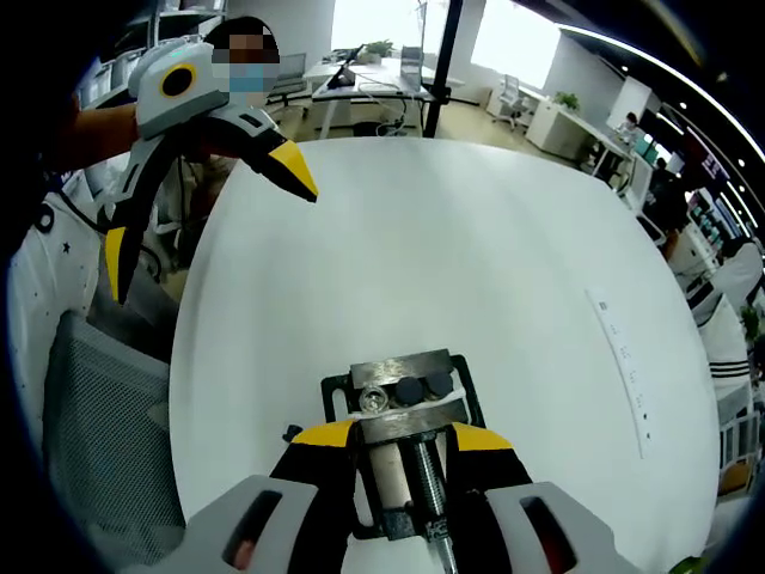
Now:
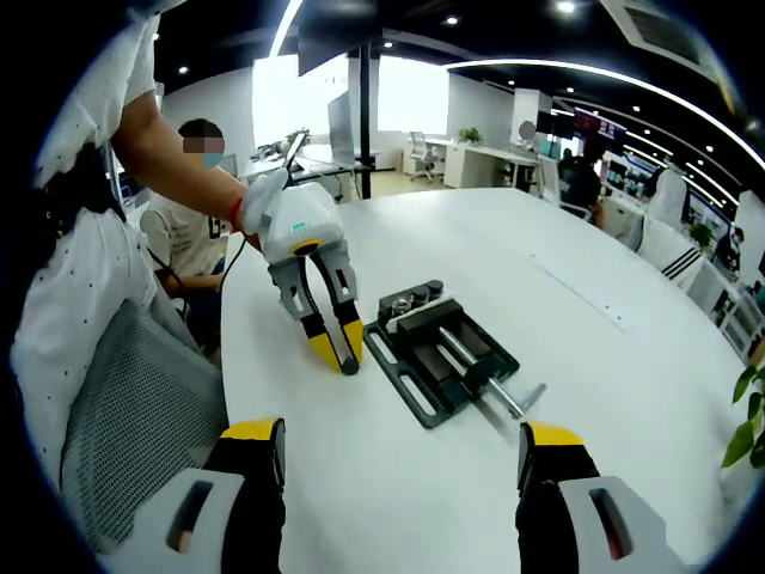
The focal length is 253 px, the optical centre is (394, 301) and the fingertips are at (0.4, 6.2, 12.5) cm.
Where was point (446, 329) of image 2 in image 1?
[424, 445]
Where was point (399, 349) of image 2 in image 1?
[354, 447]
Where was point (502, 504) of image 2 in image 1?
out of view
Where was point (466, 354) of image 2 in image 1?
[432, 499]
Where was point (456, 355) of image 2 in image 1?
[419, 488]
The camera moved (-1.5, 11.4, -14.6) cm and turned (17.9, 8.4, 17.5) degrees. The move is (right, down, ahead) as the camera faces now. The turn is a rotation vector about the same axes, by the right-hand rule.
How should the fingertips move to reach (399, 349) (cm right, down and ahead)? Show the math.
Same point in image 1: (354, 447)
Lens distortion: large, but it has little effect on this depth
With the camera's turn undone = (354, 447) rotated by (-17.9, -8.4, -17.5) degrees = (374, 601)
Parallax in y = 601 - 349 = 252 px
Pixels from centre = 601 - 301 = 300 px
Depth = (focal length * move down - pixels from centre * move ahead) / parallax = (253 * 11.4 - 300 * (-14.6)) / 252 = (2884.2 - (-4380)) / 252 = 7264.2 / 252 = 28.8 cm
Right of the camera = (x - centre x) * depth / focal length = (399 - 394) * 28.8 / 253 = 0.6 cm
Down from the camera = (y - centre y) * depth / focal length = (349 - 301) * 28.8 / 253 = 5.5 cm
Offset = (right, down, depth) - fingertips = (0.6, 5.5, 28.8) - (0.4, 6.2, 12.5) = (0.2, -0.7, 16.3) cm
Between the fingers? no
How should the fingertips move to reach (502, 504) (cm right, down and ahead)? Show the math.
Same point in image 1: out of view, so can't triangulate
Depth ≈ 15.0 cm
Right of the camera ≈ 9.2 cm
Down from the camera ≈ 17.3 cm
Offset = (right, down, depth) - fingertips = (9.2, 17.3, 15.0) - (0.4, 6.2, 12.5) = (8.8, 11.1, 2.5) cm
Between the fingers? no
